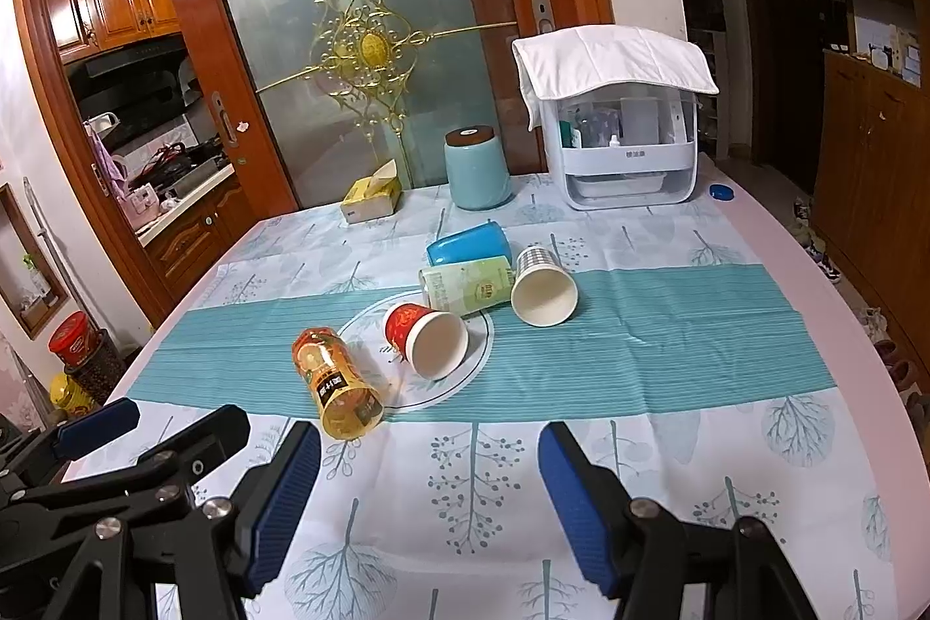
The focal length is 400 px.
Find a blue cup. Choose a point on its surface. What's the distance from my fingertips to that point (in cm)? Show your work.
Where the fingertips would meet: pixel (432, 432), depth ≈ 12.9 cm
Blue cup: pixel (484, 241), depth ≈ 50.0 cm
Ahead = object depth - fingertip depth = 50.0 - 12.9 = 37.1 cm
Right of the fingertips ≈ 6.9 cm
Down from the fingertips ≈ -13.8 cm
Total distance = sqrt(ahead^2 + right^2 + down^2) = sqrt(37.1^2 + 6.9^2 + (-13.8)^2) = 40.2 cm
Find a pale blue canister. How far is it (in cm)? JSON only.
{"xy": [477, 170], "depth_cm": 64.6}
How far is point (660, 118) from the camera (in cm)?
49.7
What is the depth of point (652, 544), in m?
0.06
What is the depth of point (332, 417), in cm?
36.1
